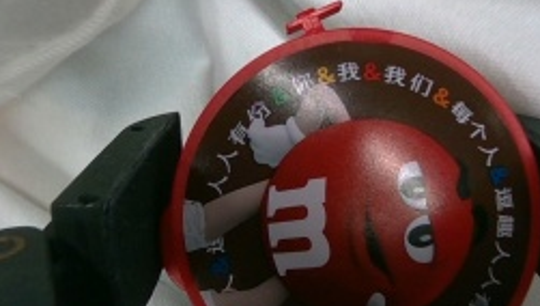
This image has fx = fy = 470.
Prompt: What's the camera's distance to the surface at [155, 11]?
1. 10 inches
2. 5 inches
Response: 2

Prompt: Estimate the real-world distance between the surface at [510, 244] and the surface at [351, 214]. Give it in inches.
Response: 1 inch.

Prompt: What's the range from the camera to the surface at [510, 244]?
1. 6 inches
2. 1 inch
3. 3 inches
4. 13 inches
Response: 3

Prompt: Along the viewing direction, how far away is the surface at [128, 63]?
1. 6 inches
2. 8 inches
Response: 1

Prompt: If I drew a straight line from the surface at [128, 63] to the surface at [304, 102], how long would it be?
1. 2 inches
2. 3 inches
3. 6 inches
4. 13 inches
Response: 2

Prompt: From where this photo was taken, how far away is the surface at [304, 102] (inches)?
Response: 3 inches.

